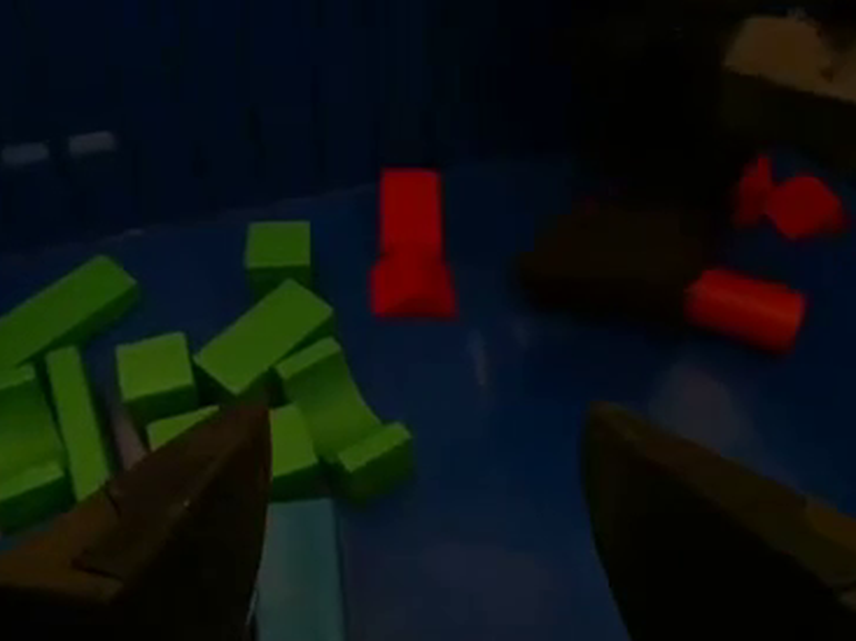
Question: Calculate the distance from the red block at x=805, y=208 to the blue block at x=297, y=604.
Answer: 33.3 centimeters

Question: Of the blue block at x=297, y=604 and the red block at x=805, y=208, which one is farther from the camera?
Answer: the red block

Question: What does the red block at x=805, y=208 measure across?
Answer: 3.7 centimeters

